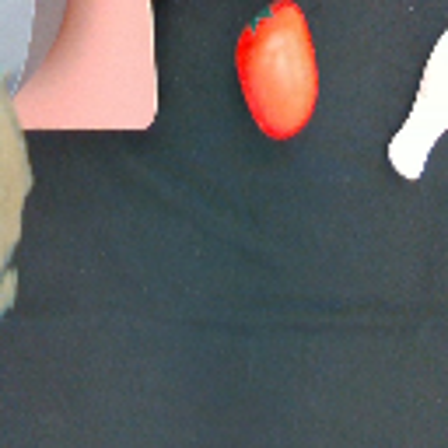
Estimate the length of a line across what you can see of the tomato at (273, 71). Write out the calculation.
Actual span ≈ 5.6 cm
Opposite edges: (239, 80), (317, 61)
Span in pixels = √((317 − 239)² + (80 − 61)²) = 80 px
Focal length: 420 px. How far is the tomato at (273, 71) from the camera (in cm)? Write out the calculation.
Distance from the camera = focal length × actual span ÷ span in pixels = 420 × 5.6 ÷ 80 = 29.4 cm
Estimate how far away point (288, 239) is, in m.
0.364
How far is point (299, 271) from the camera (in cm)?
37.2
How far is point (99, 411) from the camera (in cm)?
39.3
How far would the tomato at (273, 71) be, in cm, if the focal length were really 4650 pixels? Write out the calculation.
Distance from the camera = focal length × actual span ÷ span in pixels = 4650 × 5.6 ÷ 80 = 325.5 cm
